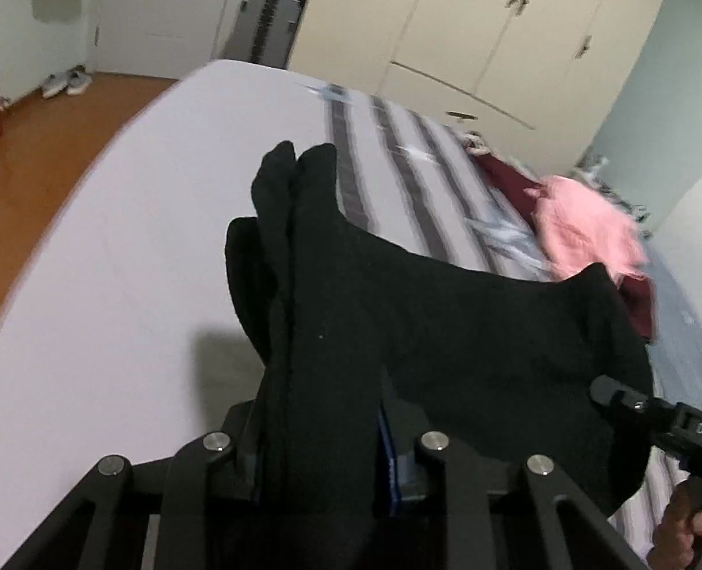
Input: Give the pixel coordinates of a striped bed.
Output: (152,260)
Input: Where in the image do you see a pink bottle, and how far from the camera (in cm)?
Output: I can't spot any pink bottle.
Input: what's the gap in depth from the point at (373,486) to the point at (616,161)
Output: Roughly 149.7 cm.
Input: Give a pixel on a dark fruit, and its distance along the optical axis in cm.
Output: The camera can't see the dark fruit from here.
Input: Give a pixel on a cream wardrobe, and its distance along the optical axis in cm.
Output: (497,2), 99.7 cm
